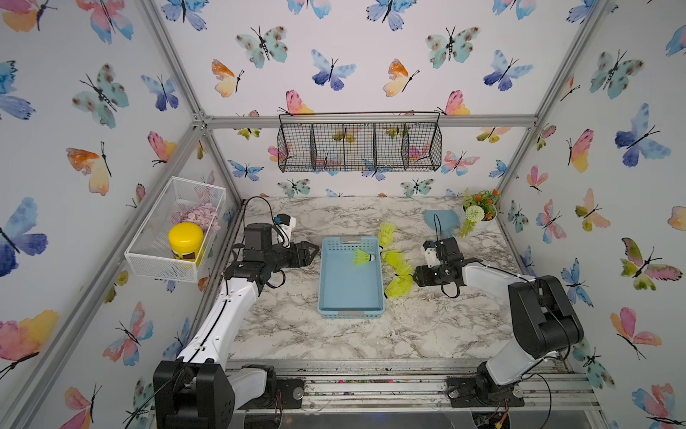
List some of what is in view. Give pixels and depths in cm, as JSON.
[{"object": "yellow shuttlecock bottom", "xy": [360, 256], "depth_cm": 99.7}, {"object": "artificial plant in white pot", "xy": [480, 208], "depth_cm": 98.8}, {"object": "aluminium base rail", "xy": [397, 385], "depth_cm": 77.4}]
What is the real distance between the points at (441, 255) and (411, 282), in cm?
20.5
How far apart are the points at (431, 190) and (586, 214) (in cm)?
57.4
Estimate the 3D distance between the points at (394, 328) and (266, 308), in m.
0.436
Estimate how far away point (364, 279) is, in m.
0.978
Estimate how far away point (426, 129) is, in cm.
95.8
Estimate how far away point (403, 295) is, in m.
0.943
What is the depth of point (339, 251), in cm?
104.1
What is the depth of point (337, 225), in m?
1.152
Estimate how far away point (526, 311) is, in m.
0.476
